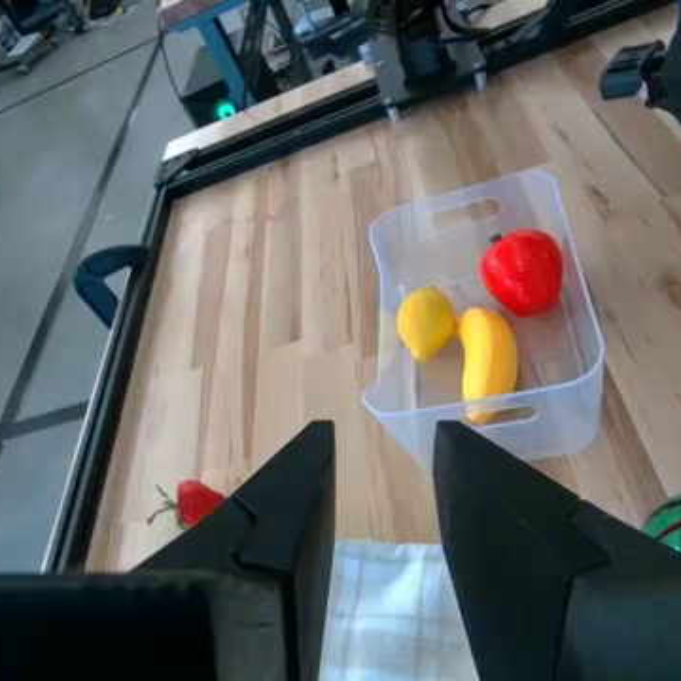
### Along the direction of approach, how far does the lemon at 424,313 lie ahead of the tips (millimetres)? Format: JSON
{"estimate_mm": 353}

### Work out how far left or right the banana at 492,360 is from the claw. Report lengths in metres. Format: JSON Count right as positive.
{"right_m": 0.09}

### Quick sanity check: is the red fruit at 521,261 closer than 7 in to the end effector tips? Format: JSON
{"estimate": false}

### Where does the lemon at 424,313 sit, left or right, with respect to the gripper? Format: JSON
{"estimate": "right"}

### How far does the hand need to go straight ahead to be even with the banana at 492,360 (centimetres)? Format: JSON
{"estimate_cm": 29}

